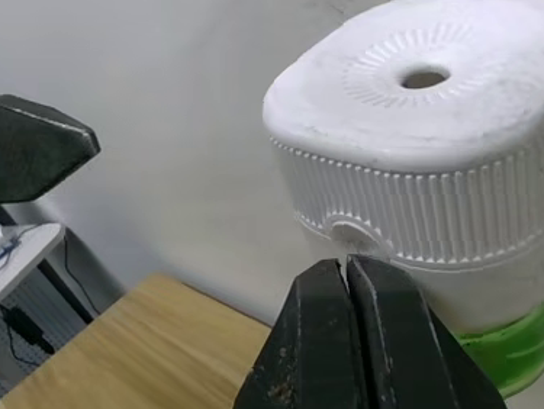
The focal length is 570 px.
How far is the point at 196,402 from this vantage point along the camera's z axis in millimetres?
426

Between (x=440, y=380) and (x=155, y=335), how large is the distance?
49.0 centimetres

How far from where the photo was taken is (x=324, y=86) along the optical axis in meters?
0.103

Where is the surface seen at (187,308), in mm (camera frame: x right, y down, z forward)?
(-80, 101, 545)

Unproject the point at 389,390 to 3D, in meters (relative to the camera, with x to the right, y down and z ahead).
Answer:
(0.014, 0.022, 0.064)

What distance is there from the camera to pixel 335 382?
6.4cm

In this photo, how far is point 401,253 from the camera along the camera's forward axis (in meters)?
0.091

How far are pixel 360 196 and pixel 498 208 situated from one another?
21 mm

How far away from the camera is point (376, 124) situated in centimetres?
8.8

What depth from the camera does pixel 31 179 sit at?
14.7 centimetres

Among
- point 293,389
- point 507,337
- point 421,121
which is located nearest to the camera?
point 293,389

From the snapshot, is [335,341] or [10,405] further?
[10,405]

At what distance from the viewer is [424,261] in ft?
0.291

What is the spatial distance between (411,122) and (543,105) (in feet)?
0.063

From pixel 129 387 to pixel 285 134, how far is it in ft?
1.409

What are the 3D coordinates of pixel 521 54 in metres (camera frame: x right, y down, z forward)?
(0.042, -0.025, 0.092)

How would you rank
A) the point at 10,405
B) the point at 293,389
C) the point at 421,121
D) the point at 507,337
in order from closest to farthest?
the point at 293,389, the point at 421,121, the point at 507,337, the point at 10,405

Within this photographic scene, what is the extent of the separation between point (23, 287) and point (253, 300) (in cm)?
55.5

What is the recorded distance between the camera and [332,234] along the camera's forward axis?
0.103m

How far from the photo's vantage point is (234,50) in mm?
279

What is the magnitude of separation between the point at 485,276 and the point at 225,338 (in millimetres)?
409

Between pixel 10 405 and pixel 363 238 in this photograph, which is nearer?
pixel 363 238
